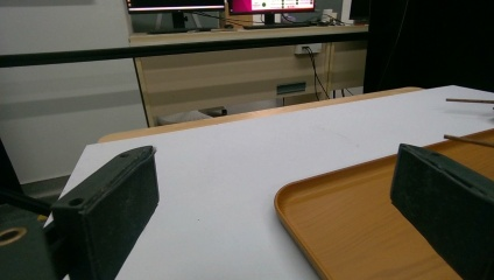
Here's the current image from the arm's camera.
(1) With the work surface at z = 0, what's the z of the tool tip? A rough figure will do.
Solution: About 4 in.
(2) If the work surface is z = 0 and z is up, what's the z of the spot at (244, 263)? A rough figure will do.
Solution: About 0 in.
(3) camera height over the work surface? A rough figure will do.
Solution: About 6 in.
